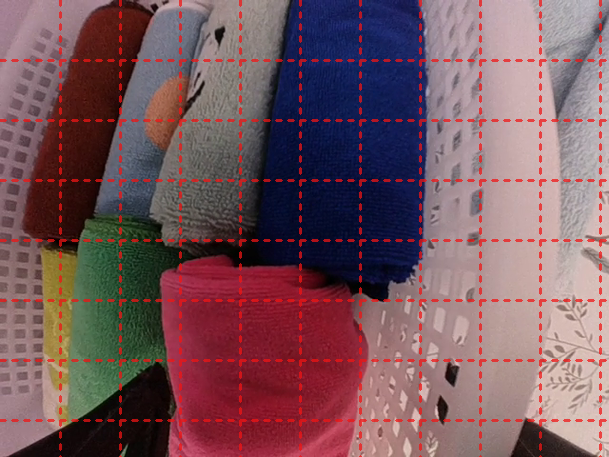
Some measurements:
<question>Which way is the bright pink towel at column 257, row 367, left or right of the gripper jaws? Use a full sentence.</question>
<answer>To bring the tool in line with the bright pink towel at column 257, row 367, nudge it left.</answer>
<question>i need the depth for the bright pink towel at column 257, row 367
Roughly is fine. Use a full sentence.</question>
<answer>In this image, the depth of the bright pink towel at column 257, row 367 is roughly 0.09 m.</answer>
